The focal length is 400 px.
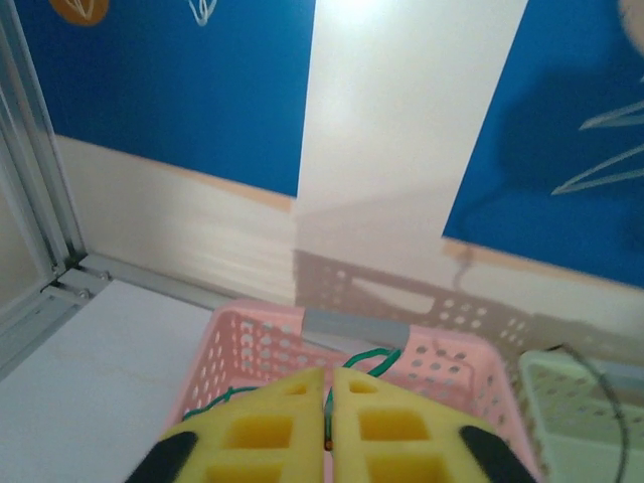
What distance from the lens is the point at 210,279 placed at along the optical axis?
1.403ft

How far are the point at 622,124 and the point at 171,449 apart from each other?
11.39 inches

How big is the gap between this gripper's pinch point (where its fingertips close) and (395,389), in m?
0.021

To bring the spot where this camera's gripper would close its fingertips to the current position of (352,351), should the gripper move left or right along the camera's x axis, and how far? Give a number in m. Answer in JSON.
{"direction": "right", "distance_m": 0.022}

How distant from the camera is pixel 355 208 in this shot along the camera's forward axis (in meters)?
0.326

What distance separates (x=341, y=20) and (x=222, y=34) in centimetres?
8.7

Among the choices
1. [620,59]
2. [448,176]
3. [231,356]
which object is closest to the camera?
[620,59]

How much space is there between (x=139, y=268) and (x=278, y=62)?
0.292 m

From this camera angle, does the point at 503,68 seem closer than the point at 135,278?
Yes

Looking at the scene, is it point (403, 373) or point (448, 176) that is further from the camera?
point (403, 373)

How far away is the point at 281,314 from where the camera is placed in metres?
0.291

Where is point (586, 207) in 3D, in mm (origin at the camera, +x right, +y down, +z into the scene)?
(182, -23, 271)

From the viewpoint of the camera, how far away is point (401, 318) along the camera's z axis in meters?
0.377

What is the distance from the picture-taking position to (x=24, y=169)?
37.7 cm

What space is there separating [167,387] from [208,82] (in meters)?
0.246

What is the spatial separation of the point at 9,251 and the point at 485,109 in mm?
463

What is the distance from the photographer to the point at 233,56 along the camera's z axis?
0.284 m

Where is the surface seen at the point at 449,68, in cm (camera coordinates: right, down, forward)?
(8.0, -10.8, 24.8)

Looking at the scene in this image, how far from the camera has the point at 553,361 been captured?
0.924 feet

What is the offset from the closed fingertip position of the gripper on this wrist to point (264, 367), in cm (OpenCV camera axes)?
(-4.9, 6.9, 22.9)

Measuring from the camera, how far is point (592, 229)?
278 mm

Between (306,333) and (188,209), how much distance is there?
0.573 feet

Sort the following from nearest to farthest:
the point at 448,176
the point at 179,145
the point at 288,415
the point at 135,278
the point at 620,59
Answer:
the point at 288,415
the point at 620,59
the point at 448,176
the point at 179,145
the point at 135,278

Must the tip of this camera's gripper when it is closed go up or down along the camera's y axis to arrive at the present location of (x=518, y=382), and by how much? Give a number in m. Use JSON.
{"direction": "down", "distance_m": 0.063}

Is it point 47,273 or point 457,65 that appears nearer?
point 457,65

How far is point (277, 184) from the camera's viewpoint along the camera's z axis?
0.335m

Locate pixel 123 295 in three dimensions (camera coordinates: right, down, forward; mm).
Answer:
(-199, 54, 393)
